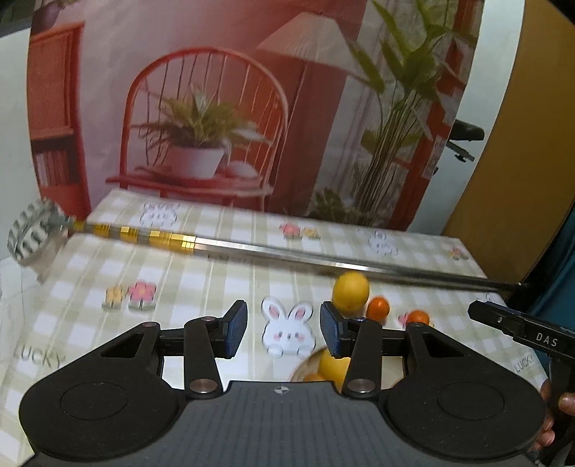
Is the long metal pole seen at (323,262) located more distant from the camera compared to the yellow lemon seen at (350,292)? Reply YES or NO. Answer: YES
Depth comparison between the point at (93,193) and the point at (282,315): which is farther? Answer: Of the point at (93,193) and the point at (282,315), the one sitting further away is the point at (93,193).
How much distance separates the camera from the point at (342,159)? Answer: The range from the camera to the point at (342,159) is 0.692 m.
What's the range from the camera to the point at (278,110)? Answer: The depth of the point at (278,110) is 0.584 m.
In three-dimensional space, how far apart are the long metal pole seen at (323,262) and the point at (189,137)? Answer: The straight-line distance between the long metal pole seen at (323,262) and the point at (189,137) is 0.438 m.
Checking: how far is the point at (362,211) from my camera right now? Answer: The scene depth at the point at (362,211) is 0.805 m.
